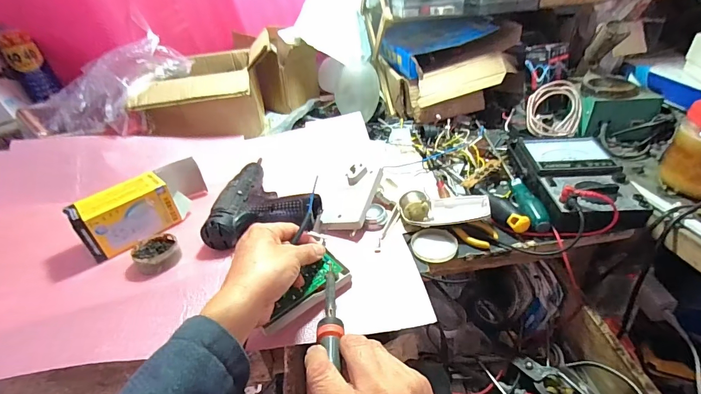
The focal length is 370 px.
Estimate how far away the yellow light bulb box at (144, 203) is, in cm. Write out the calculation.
Opposite edges: (78, 235), (201, 173)
Real size ≈ 20.3 cm
Size in pixels = √((201 - 78)² + (235 - 173)²) = 138 px
Distance from the camera = focal length · real size / size in pixels = 370 · 20.3 / 138 = 54.4 cm
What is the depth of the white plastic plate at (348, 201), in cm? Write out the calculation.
Opposite edges: (382, 168), (322, 229)
Real size ≈ 12.0 cm
Size in pixels = √((382 - 322)² + (229 - 168)²) = 86 px
Distance from the camera = focal length · real size / size in pixels = 370 · 12.0 / 86 = 51.6 cm
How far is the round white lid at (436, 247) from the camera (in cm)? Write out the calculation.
Opposite edges: (409, 245), (458, 245)
Real size ≈ 6.2 cm
Size in pixels = 458 - 409 = 49 px
Distance from the camera = focal length · real size / size in pixels = 370 · 6.2 / 49 = 46.8 cm
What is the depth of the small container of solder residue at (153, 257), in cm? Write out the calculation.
Opposite edges: (133, 263), (179, 245)
Real size ≈ 6.5 cm
Size in pixels = √((179 - 133)² + (263 - 245)²) = 49 px
Distance from the camera = focal length · real size / size in pixels = 370 · 6.5 / 49 = 49.1 cm
